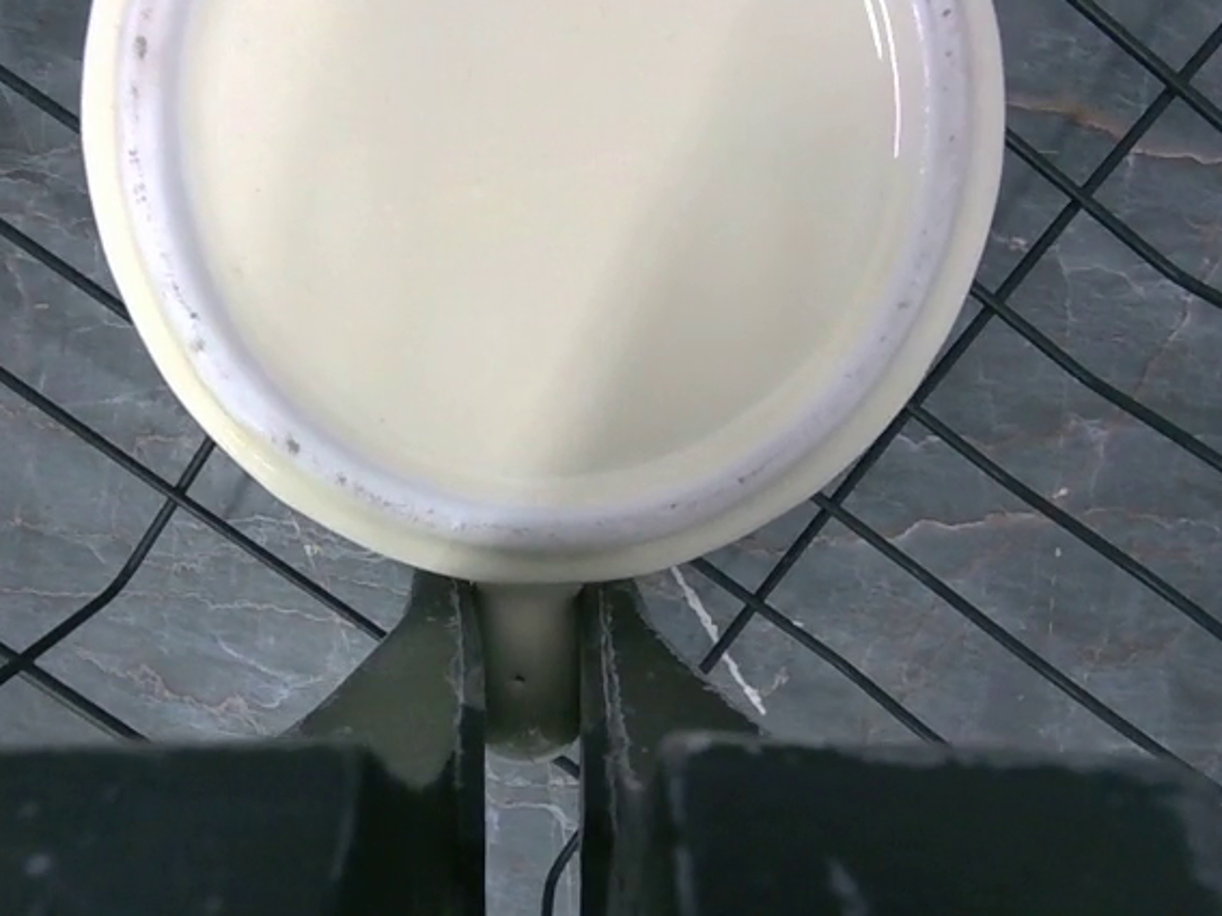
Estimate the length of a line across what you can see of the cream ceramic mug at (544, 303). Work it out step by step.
Actual size ≈ 9.8 cm
Edge pixels: (128, 303), (960, 303)
Apparent size = 960 - 128 = 832 px
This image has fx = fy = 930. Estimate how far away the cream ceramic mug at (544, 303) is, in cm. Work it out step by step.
Depth = focal length × actual size / apparent size = 930 × 9.8 / 832 = 11.0 cm
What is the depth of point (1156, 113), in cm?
19.3
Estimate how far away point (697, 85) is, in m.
0.106
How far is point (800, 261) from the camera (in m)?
0.109
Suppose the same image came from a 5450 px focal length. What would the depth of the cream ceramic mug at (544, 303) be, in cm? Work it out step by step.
Depth = focal length × actual size / apparent size = 5450 × 9.8 / 832 = 64.2 cm
